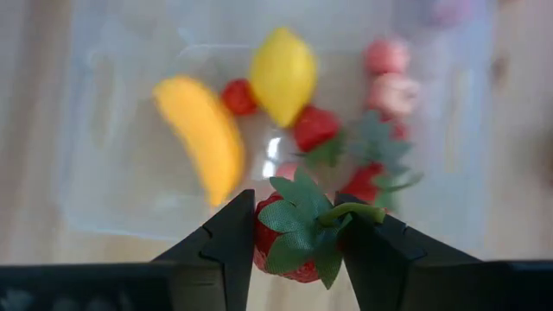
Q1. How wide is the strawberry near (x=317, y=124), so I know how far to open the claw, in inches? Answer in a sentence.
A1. It's about 1.1 inches across.

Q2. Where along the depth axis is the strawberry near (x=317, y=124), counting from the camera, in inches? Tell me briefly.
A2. 7.0 inches.

